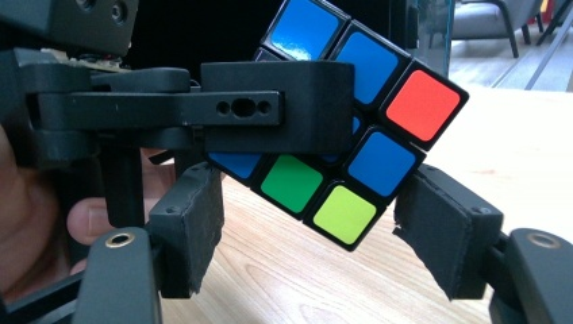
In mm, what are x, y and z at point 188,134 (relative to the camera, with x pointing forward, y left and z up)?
(62, 21, 6)

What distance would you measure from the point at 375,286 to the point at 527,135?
0.273 meters

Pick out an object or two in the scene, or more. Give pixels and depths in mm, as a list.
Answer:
- cube (379, 101): 83 mm

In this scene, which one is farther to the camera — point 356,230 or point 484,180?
point 484,180

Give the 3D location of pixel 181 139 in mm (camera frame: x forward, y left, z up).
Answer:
(61, 22, 5)

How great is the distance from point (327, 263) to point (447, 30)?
6.071 ft

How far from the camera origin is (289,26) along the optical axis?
84mm

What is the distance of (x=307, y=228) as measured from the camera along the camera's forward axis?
262 millimetres

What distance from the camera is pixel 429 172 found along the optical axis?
0.103 m

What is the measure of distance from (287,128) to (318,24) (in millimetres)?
40

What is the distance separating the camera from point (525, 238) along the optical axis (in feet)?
0.238

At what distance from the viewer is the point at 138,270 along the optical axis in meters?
0.066

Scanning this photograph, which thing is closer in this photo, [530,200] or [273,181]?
[273,181]

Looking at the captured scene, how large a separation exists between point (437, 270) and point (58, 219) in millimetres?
122

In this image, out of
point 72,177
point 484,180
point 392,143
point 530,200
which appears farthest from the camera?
point 484,180

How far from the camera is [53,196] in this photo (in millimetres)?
90

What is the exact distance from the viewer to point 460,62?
2.696m

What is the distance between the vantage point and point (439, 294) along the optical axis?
0.187 m
